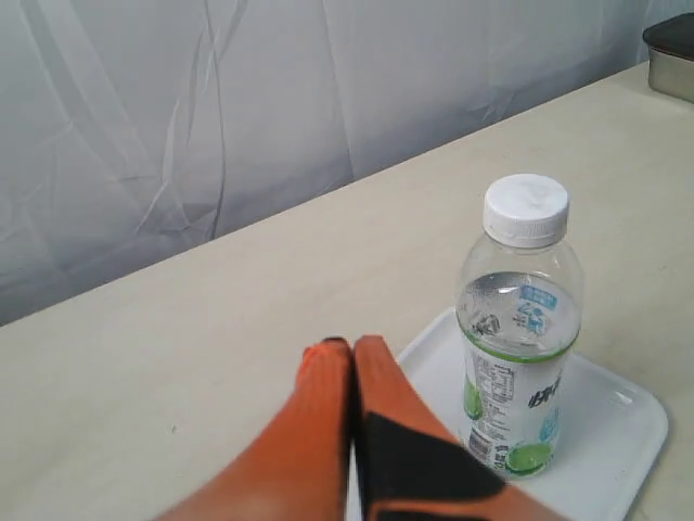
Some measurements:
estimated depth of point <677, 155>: 26.7 inches
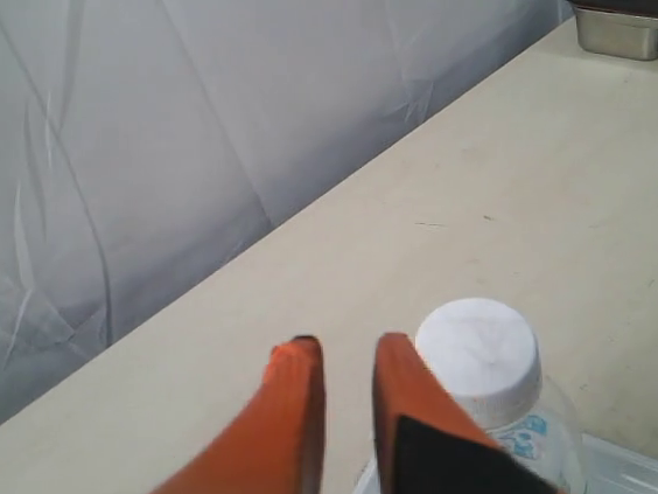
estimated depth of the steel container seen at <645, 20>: 26.0 inches
